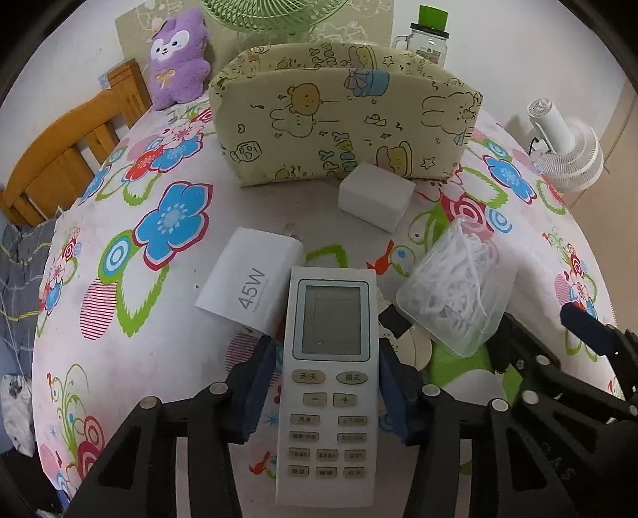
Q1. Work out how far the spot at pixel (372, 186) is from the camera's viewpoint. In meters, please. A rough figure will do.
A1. Maybe 0.16 m.

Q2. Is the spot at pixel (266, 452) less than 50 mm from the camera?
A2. Nope

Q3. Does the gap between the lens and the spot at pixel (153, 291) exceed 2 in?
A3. Yep

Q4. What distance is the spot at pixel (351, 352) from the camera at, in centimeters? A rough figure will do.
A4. 10 cm, roughly.

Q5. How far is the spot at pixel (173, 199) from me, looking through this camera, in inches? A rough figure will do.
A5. About 8 in.

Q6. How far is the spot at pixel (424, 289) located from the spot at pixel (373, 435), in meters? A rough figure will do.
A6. About 0.08 m, straight-line.

